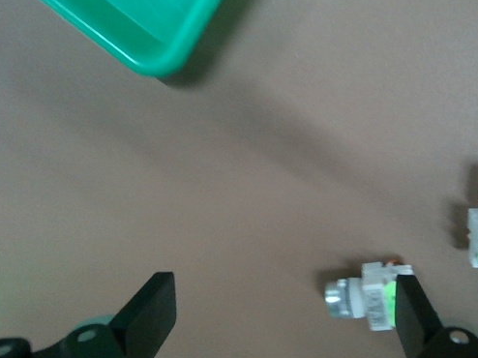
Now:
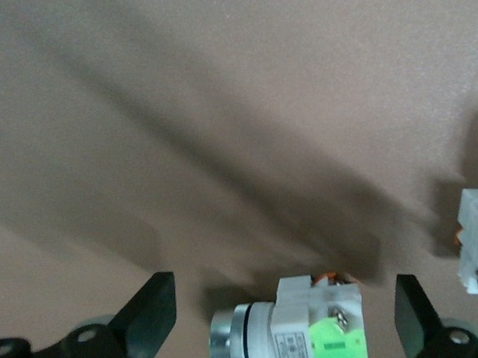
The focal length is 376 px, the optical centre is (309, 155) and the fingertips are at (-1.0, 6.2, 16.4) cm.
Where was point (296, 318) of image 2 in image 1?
[376, 282]
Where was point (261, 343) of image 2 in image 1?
[356, 298]
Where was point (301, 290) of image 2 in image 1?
[376, 269]
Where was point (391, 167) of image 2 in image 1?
[425, 197]
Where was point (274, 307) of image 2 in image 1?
[361, 278]
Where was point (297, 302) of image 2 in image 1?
[375, 275]
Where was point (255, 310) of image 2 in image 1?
[350, 280]
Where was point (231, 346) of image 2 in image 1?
[339, 302]
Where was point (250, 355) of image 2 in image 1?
[350, 305]
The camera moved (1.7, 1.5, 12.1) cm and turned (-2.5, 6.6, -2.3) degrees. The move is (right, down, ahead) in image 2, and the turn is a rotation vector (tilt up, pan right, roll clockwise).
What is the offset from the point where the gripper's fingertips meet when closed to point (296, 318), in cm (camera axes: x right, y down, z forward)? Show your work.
In image 1: (376, 282)
Lens distortion: small
With the camera's turn undone = (376, 282) rotated by (2.5, -6.6, 2.3) degrees = (327, 264)
Disparity in y = 264 - 318 = -54 px
Pixels from centre = 264 - 155 = 109 px
Depth = (focal length * move down - pixels from centre * move ahead) / disparity = (376 * 1.5 - 109 * 12.1) / (-54) = (564 - 1318.9) / (-54) = -754.9 / (-54) = 14.0 cm
Right of the camera = (x - centre x) * depth / focal length = (296 - 309) * 14.0 / 376 = -0.5 cm
Down from the camera = (y - centre y) * depth / focal length = (318 - 155) * 14.0 / 376 = 6.1 cm
Offset = (right, down, depth) - fingertips = (-0.5, 6.1, 14.0) - (-1.0, 6.2, 16.4) = (0.5, -0.1, -2.4) cm
Between the fingers? yes
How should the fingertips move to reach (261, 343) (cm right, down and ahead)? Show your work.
In image 1: (356, 298)
Lens distortion: small
With the camera's turn undone = (356, 298) rotated by (2.5, -6.6, 2.3) degrees = (307, 279)
Disparity in y = 279 - 343 = -64 px
Pixels from centre = 279 - 155 = 124 px
Depth = (focal length * move down - pixels from centre * move ahead) / disparity = (376 * 1.5 - 124 * 12.1) / (-64) = (564 - 1500.4) / (-64) = -936.4 / (-64) = 14.6 cm
Right of the camera = (x - centre x) * depth / focal length = (261 - 309) * 14.6 / 376 = -1.9 cm
Down from the camera = (y - centre y) * depth / focal length = (343 - 155) * 14.6 / 376 = 7.3 cm
Offset = (right, down, depth) - fingertips = (-1.9, 7.3, 14.6) - (-1.0, 6.2, 16.4) = (-0.9, 1.1, -1.8) cm
Between the fingers? yes
